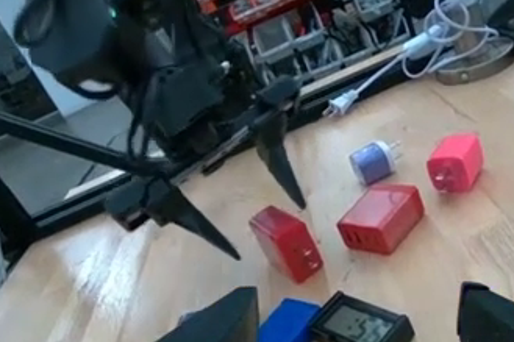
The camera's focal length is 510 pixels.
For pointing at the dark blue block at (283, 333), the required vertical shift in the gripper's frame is down.
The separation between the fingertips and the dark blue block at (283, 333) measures 9.1 inches.
